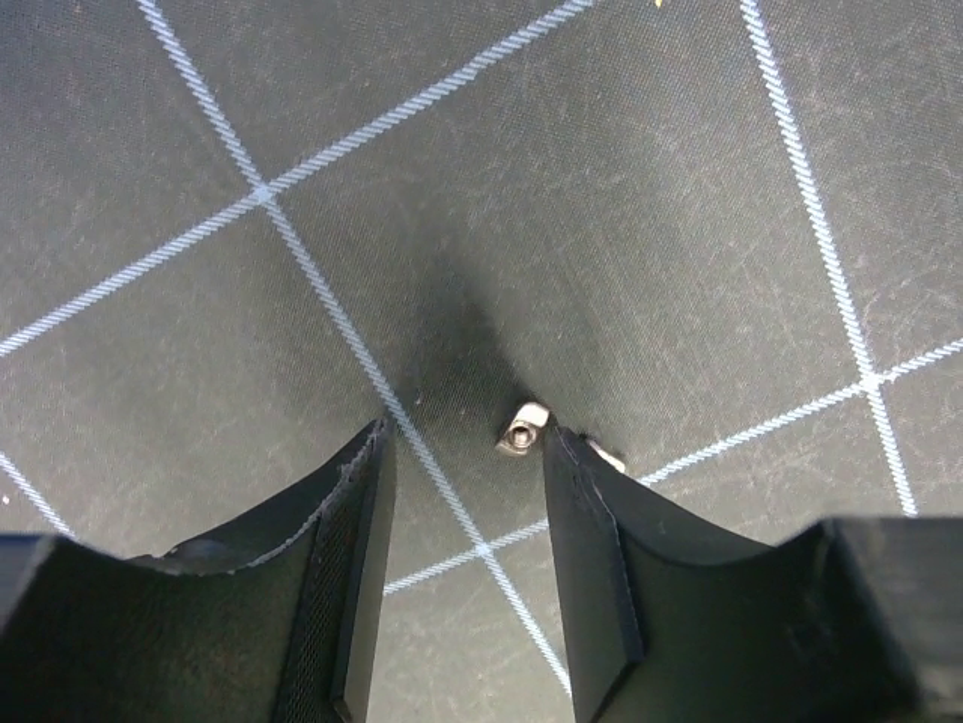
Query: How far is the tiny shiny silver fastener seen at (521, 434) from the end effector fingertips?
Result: It measures 0.5 inches.
